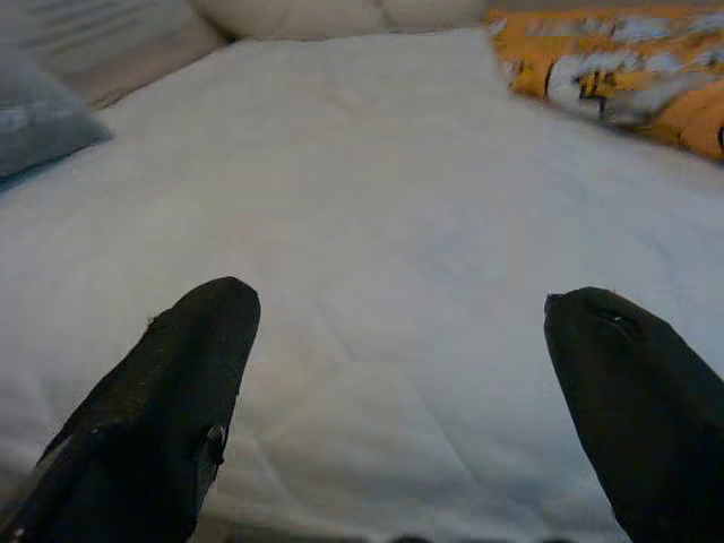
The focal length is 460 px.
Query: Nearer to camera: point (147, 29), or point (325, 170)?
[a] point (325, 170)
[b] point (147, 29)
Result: a
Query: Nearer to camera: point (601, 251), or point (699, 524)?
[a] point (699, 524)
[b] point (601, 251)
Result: a
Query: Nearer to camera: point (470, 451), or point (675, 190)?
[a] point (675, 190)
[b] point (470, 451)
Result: b
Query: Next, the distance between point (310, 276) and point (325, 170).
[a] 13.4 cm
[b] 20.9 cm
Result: b
